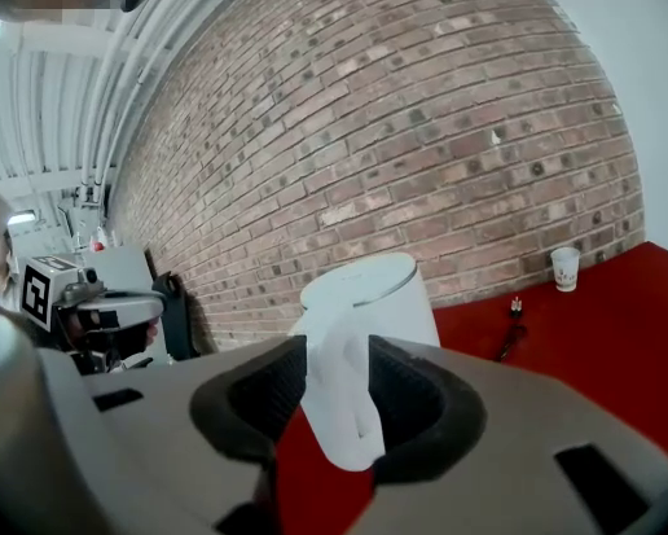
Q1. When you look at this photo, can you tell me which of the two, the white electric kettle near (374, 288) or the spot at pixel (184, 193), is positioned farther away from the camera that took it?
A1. spot at pixel (184, 193)

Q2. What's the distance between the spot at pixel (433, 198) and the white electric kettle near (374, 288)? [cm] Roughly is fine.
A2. 41

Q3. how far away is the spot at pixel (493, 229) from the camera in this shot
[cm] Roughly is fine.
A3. 42

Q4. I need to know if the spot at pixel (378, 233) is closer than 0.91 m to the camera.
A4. yes

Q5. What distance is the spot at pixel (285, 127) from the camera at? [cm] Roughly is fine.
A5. 54

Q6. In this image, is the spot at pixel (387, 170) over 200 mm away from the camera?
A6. yes

